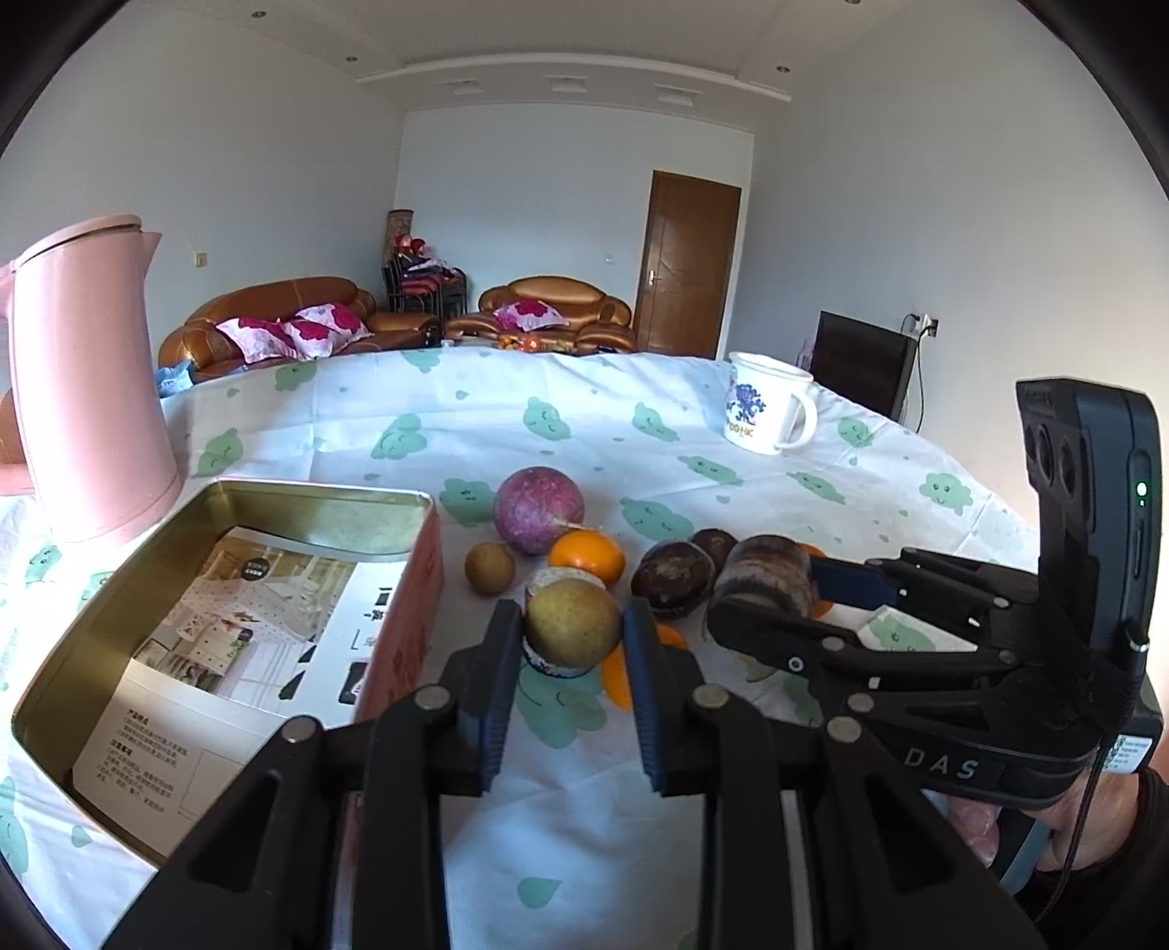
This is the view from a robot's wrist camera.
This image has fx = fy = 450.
Is it the small brown fruit located at (489, 568) or the sugarcane chunk located at (763, 576) that's closer to the camera? From the camera's viewpoint, the closer of the small brown fruit located at (489, 568) and the sugarcane chunk located at (763, 576) is the sugarcane chunk.
Please work out how wide the small brown fruit located at (489, 568) is. Measured across, the small brown fruit located at (489, 568) comes to 2.6 centimeters.
Give the depth of the open pink tin located at (218, 628) relative to the camera. The distance from the camera to the open pink tin located at (218, 628) is 16.6 centimeters.
Can you tell how far the small yellow-brown round fruit located at (572, 620) is from the camera? The camera sees the small yellow-brown round fruit located at (572, 620) at a depth of 11.3 centimeters.
Tell me the distance between the small brown fruit located at (489, 568) and the small yellow-brown round fruit located at (572, 620). A straight line from the small brown fruit located at (489, 568) to the small yellow-brown round fruit located at (572, 620) would be 11.2 centimeters long.
